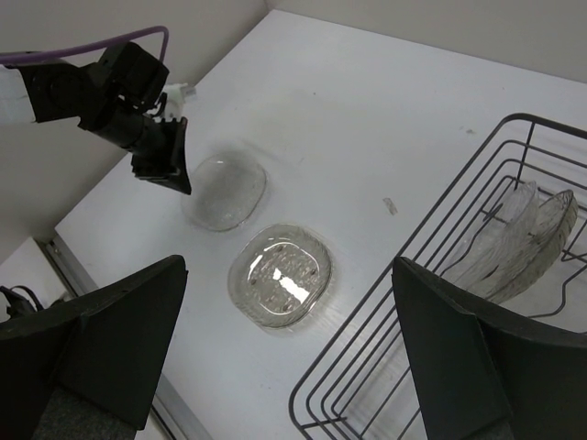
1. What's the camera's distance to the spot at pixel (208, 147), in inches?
Around 27.3 in
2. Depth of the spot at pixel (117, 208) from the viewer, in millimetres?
Around 692 mm
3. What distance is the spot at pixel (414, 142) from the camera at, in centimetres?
Around 55.2 cm
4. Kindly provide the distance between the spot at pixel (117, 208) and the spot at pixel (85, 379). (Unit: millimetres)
Around 685 mm
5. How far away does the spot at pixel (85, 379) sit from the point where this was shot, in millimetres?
Around 81 mm
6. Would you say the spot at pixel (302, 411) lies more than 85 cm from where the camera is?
No
